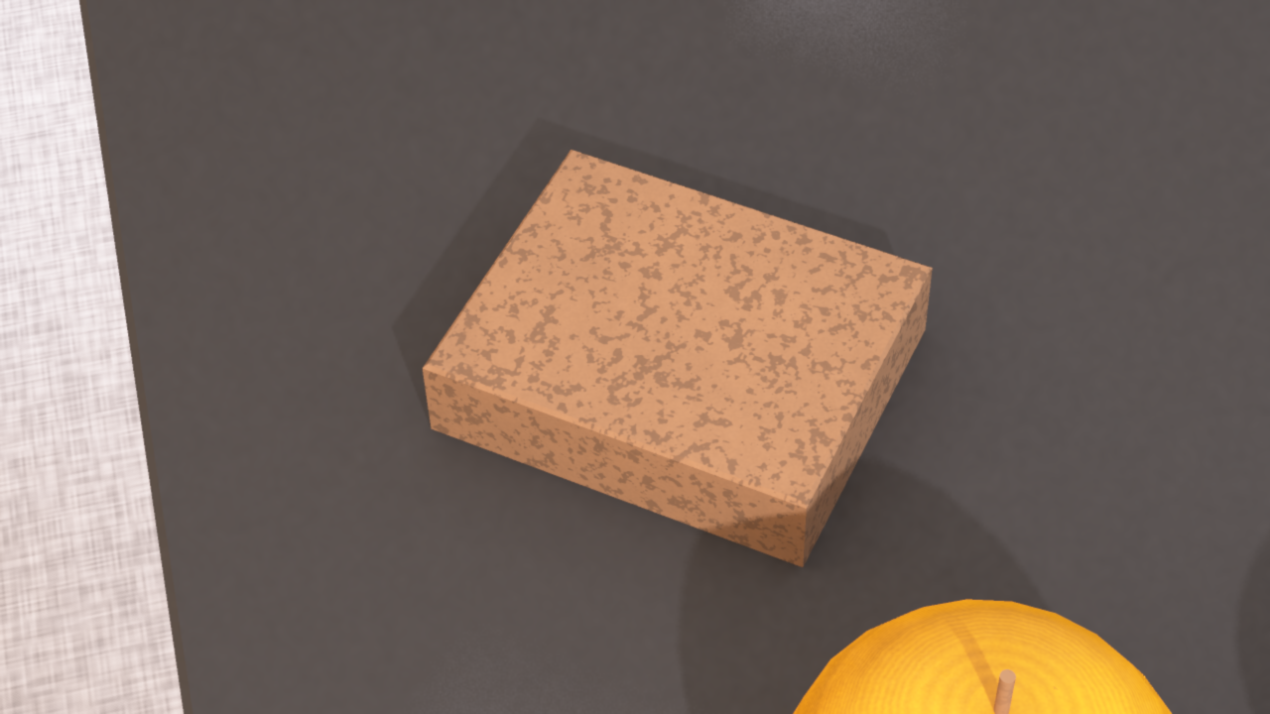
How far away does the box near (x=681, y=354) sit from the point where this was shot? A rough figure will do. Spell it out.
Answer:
four hundred seventy-nine millimetres
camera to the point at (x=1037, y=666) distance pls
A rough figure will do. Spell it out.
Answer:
three hundred eighty millimetres
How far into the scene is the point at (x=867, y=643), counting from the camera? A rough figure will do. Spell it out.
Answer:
three hundred ninety-five millimetres
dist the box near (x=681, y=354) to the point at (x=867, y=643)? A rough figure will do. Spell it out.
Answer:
one hundred one millimetres
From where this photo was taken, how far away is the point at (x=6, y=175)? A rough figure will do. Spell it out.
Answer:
one thousand six hundred ninety-six millimetres
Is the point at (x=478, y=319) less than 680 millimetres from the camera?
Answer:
yep
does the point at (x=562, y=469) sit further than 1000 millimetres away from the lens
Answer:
nope
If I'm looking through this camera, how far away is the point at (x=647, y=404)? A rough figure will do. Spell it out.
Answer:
four hundred seventy-one millimetres
